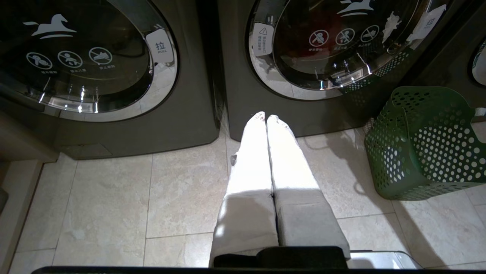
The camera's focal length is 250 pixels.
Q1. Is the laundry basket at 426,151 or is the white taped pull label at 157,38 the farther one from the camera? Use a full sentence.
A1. In this photo, of the laundry basket at 426,151 and the white taped pull label at 157,38, the more distant one is the laundry basket.

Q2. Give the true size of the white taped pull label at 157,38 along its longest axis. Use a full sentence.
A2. The longest visible dimension of the white taped pull label at 157,38 is 3.5 inches.

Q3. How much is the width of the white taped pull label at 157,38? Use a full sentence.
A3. The span of the white taped pull label at 157,38 from edge to edge is 2.2 inches.

